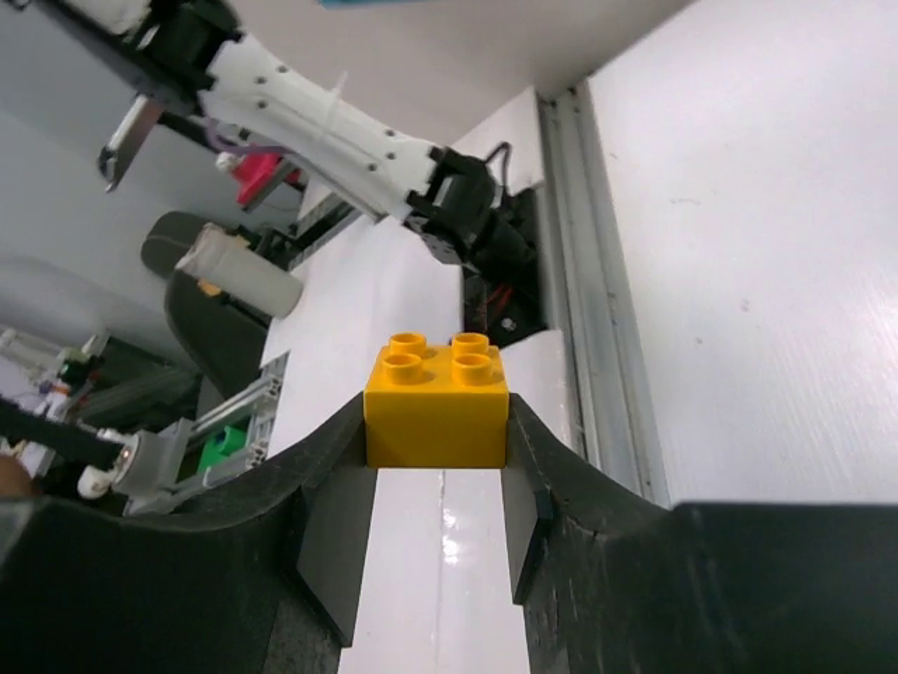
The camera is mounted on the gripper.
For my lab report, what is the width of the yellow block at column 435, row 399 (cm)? ~3.3 cm.
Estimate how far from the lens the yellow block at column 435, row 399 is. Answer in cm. ~12.5 cm.
